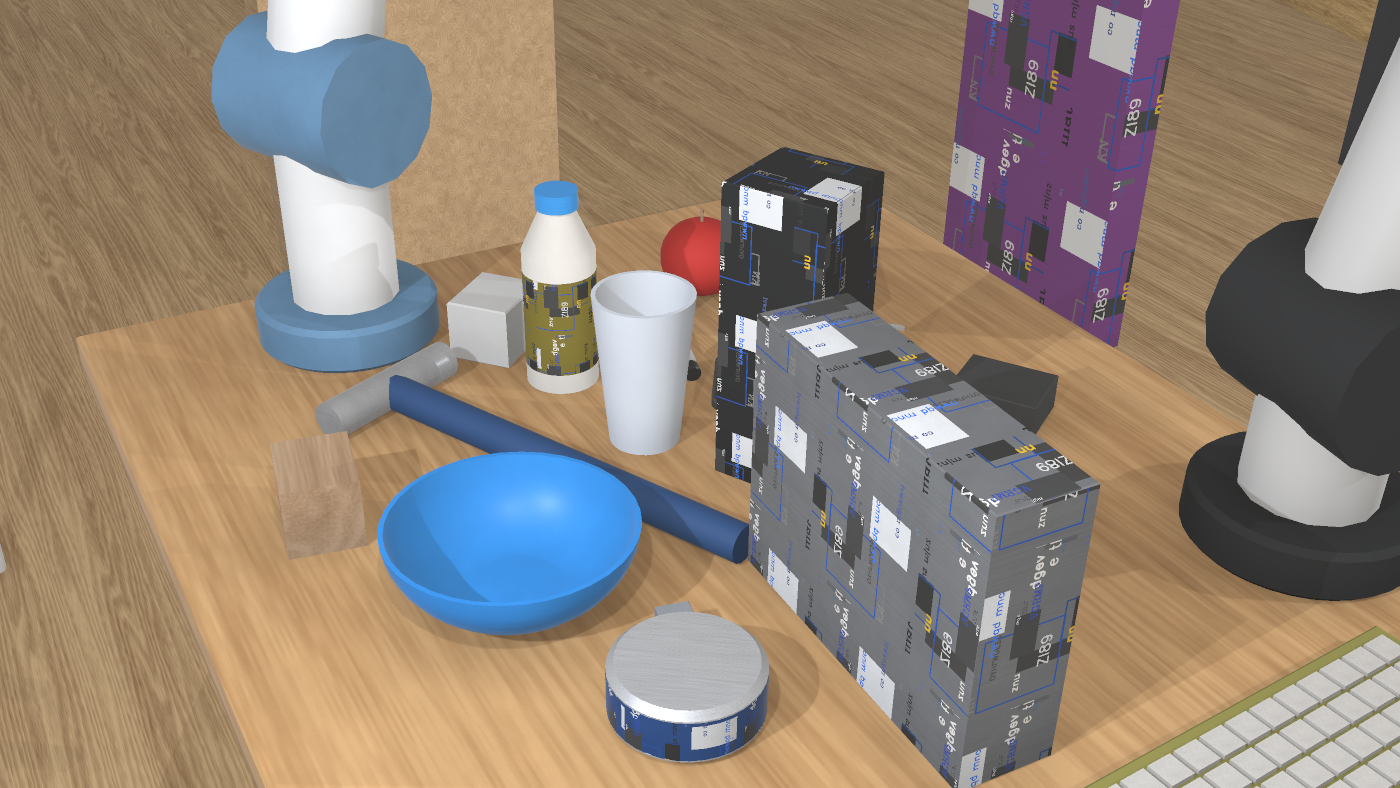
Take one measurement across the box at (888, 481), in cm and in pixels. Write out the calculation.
Real size ~ 24.3 cm
Edge pixels: (756, 334), (1064, 678)
Size in pixels = sqrt((1064 - 756)**2 + (678 - 334)**2) = 462 px
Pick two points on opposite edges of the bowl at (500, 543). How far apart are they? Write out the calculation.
Real size ~ 14.7 cm
Edge pixels: (378, 543), (637, 543)
Size in pixels = 637 - 378 = 259 px
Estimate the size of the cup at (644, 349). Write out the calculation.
Real size ~ 12.3 cm
Edge pixels: (644, 270), (644, 454)
Size in pixels = 454 - 270 = 184 px
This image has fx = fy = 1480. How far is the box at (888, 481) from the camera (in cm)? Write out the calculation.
Depth = focal length * real size / size in pixels = 1480 * 24.3 / 462 = 77.8 cm
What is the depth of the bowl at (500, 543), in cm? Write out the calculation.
Depth = focal length * real size / size in pixels = 1480 * 14.7 / 259 = 84.0 cm
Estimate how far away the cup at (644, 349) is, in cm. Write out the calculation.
Depth = focal length * real size / size in pixels = 1480 * 12.3 / 184 = 98.9 cm
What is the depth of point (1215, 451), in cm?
94.2
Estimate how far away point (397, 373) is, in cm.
103.1
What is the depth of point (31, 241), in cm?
316.9
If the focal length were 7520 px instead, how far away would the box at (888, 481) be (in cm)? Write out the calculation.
Depth = focal length * real size / size in pixels = 7520 * 24.3 / 462 = 395.5 cm
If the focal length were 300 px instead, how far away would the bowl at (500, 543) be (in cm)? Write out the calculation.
Depth = focal length * real size / size in pixels = 300 * 14.7 / 259 = 17.0 cm
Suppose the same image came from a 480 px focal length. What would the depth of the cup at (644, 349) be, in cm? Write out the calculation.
Depth = focal length * real size / size in pixels = 480 * 12.3 / 184 = 32.1 cm
